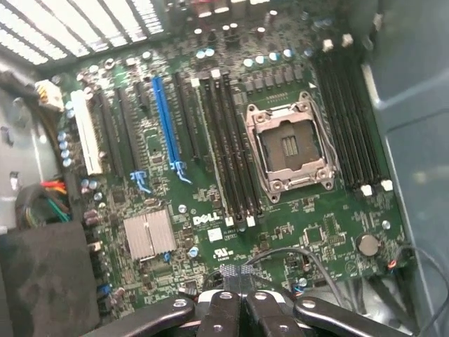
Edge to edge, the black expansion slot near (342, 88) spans 1.8 inches.
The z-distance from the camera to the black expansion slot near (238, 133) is 11.0 inches.
